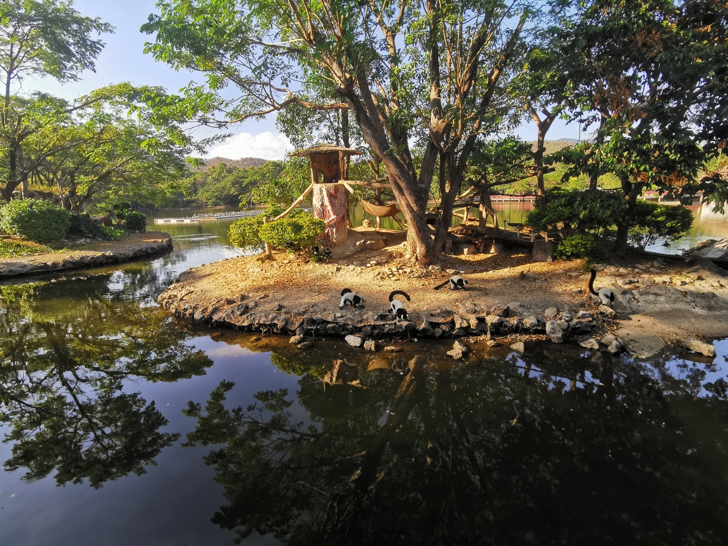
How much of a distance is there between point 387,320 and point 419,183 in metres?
4.21

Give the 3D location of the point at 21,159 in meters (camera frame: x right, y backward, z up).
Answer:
(-17.59, -18.38, 5.82)

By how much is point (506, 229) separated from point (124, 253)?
15913 millimetres

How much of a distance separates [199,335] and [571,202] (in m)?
9.04

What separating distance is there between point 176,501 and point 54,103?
21.0 metres

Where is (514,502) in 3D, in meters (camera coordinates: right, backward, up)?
(1.31, -3.12, -2.00)

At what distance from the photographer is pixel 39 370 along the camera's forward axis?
599cm

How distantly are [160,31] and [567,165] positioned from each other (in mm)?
9054

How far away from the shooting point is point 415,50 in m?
9.43

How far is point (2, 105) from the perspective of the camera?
1691cm

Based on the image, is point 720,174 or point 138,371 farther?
point 720,174

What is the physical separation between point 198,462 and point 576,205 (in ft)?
29.0

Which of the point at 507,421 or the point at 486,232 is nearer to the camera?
the point at 507,421

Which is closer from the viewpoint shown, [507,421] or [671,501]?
[671,501]

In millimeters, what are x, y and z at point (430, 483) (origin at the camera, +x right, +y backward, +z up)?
(629, -3377, -1987)

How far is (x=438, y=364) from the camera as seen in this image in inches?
221

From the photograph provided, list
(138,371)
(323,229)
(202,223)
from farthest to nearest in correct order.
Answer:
(202,223)
(323,229)
(138,371)

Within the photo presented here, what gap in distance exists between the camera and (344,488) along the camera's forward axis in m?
3.37

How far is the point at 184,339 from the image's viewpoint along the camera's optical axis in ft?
23.4

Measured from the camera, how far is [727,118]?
6340 millimetres

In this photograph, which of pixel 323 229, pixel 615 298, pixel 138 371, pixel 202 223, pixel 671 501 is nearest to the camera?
pixel 671 501

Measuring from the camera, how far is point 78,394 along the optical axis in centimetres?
526

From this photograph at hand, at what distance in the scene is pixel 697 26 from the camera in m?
6.68
